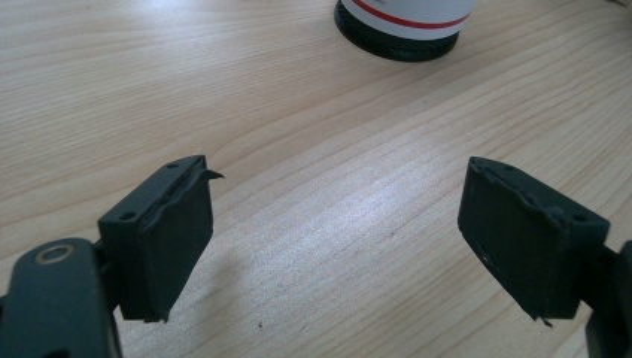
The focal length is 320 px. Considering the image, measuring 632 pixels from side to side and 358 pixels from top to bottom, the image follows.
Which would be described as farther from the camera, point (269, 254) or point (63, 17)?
point (63, 17)

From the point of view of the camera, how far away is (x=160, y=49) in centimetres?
18.1

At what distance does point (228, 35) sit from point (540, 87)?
0.631 ft

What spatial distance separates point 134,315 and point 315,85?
140 mm

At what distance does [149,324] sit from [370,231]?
0.087m

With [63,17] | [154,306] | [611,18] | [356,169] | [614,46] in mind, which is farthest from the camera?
[611,18]

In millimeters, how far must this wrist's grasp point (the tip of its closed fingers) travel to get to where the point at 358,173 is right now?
44

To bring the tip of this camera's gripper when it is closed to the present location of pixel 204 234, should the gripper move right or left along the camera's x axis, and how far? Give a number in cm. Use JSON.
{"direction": "left", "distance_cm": 3.8}

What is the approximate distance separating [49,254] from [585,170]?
21.6cm

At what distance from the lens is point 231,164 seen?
0.145 meters

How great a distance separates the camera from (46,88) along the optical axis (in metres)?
0.159

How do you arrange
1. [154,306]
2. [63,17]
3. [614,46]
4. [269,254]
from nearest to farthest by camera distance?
[154,306] → [269,254] → [63,17] → [614,46]

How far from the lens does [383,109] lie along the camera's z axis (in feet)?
0.568

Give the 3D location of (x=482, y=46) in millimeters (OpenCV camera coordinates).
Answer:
(110, -88, 213)

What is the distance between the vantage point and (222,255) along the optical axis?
0.405 ft

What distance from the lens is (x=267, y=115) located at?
163mm

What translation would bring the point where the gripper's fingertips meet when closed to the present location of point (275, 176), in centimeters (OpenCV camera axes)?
(-2.3, 0.4, 3.7)

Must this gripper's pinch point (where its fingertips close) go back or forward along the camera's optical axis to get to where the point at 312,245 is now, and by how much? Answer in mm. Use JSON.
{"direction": "forward", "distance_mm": 21}

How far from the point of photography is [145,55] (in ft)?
0.583

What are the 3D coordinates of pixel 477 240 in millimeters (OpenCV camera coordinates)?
(47, 18, 94)

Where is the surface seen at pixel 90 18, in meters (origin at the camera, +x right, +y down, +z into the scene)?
(-0.134, -0.095, 0.190)

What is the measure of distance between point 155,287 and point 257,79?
0.432 feet

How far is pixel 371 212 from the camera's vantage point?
0.457 ft

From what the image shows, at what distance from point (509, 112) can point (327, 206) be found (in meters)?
0.123

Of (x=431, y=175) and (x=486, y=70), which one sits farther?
(x=486, y=70)

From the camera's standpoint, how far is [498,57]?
209mm

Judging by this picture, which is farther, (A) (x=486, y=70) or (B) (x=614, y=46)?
(B) (x=614, y=46)
